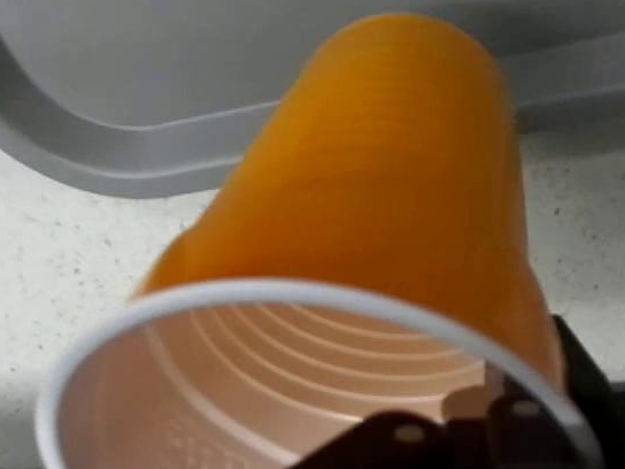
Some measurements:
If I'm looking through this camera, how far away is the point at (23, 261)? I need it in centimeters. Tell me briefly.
The range from the camera to the point at (23, 261) is 36.3 cm.
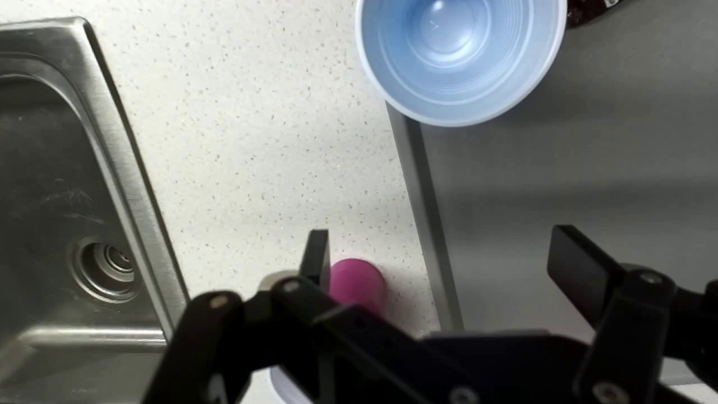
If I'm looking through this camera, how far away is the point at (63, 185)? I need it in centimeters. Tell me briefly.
The range from the camera to the point at (63, 185) is 55.6 cm.
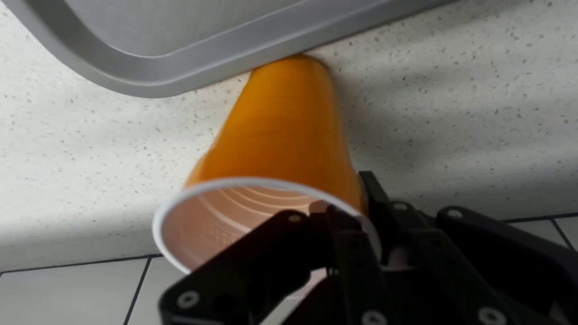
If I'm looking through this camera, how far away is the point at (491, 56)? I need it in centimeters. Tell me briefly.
The range from the camera to the point at (491, 56) is 20.1 cm.
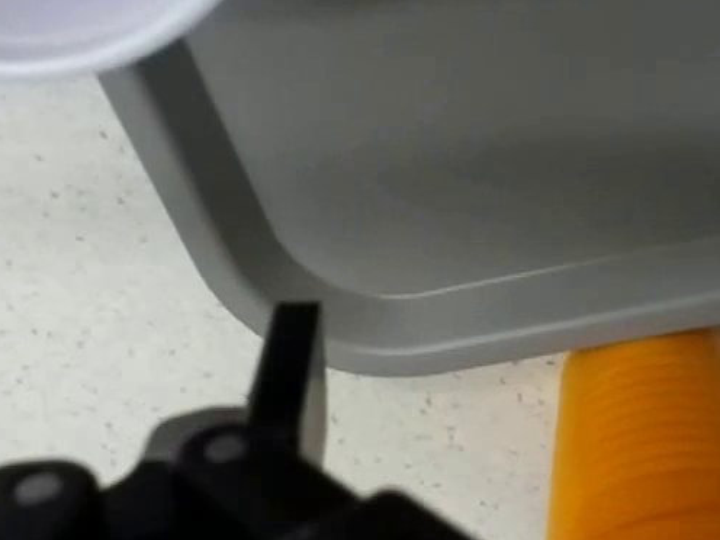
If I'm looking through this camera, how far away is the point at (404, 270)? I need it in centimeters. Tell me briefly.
The range from the camera to the point at (404, 270) is 31.9 cm.
